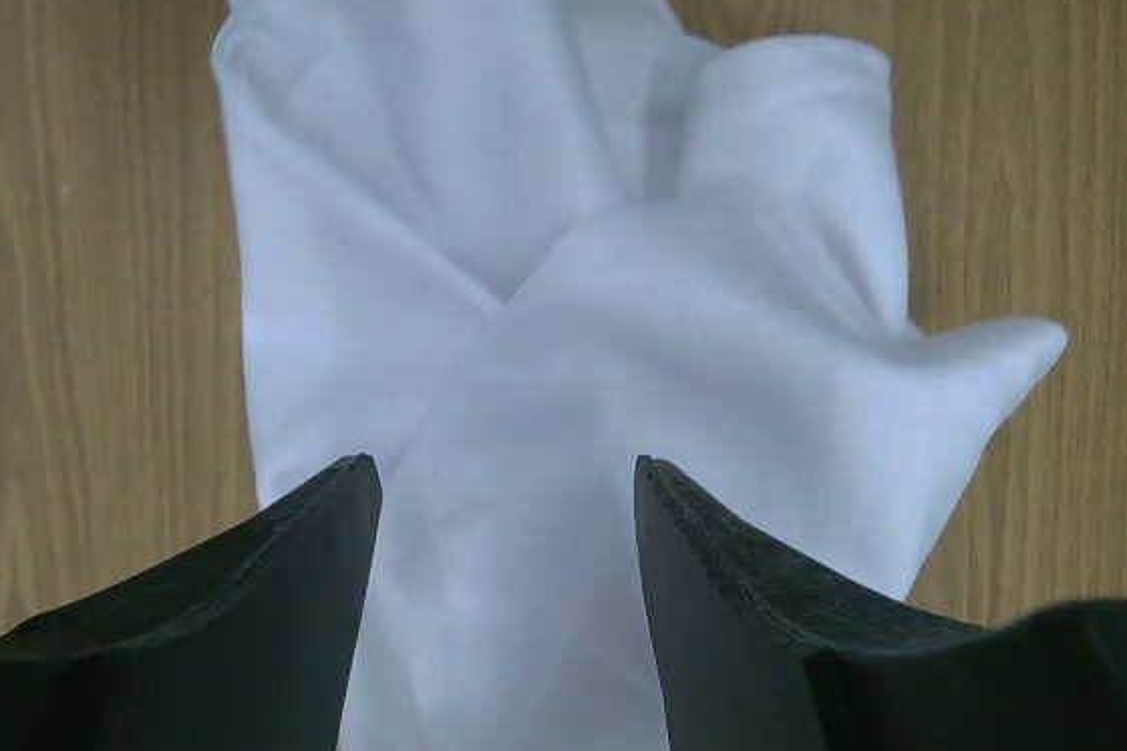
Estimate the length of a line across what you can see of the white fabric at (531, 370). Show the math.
Real span ≈ 18.4 cm
Opposite edges: (247, 399), (1036, 321)
Apparent span = sqrt((1036 - 247)^2 + (399 - 321)^2) = 793 px
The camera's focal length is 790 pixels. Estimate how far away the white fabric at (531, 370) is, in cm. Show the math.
Depth = focal length * real span / apparent span = 790 * 18.4 / 793 = 18.3 cm
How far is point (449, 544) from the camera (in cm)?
18.7
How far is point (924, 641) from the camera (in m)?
0.064
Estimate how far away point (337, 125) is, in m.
0.193
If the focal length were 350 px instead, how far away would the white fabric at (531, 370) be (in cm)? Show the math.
Depth = focal length * real span / apparent span = 350 * 18.4 / 793 = 8.1 cm
